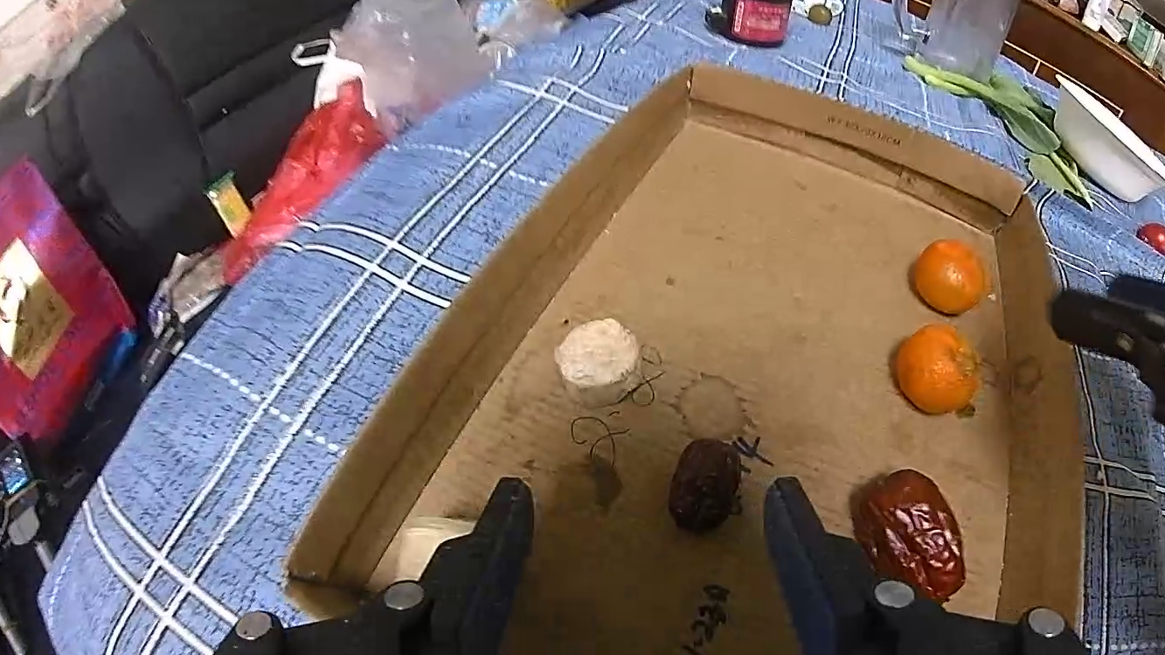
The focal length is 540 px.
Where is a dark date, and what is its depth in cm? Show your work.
Position in the image: (705, 484)
Endpoints: (699, 534), (711, 438)
Size in pixels = sqrt((711 - 699)^2 + (534 - 438)^2) = 97 px
True size: about 2.8 cm
Distance from the camera = focal length * true size / size in pixels = 540 * 2.8 / 97 = 15.6 cm
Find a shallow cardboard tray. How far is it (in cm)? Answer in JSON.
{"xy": [793, 110], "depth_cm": 26.5}
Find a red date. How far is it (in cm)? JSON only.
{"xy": [911, 532], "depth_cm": 13.3}
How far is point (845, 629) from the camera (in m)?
0.070
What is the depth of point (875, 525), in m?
0.142
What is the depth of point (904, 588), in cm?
7.4
